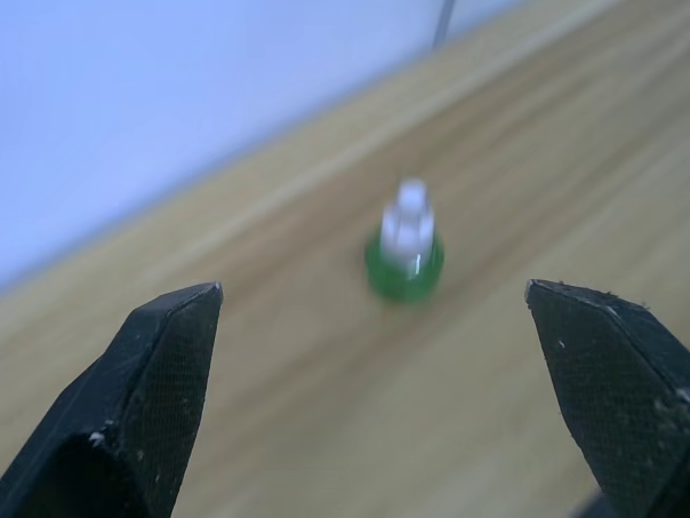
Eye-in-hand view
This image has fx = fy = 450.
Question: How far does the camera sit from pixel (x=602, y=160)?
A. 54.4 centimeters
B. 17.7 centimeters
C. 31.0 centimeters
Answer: C

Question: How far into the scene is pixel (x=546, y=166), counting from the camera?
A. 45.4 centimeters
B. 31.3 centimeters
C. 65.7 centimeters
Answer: B

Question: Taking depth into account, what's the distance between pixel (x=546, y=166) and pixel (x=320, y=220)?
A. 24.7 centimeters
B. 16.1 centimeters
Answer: B

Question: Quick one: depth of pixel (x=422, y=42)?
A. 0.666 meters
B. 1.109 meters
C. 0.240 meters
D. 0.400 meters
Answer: D

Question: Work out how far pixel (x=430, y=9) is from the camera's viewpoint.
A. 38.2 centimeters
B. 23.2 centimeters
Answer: A

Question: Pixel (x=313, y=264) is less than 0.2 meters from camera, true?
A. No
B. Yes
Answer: A

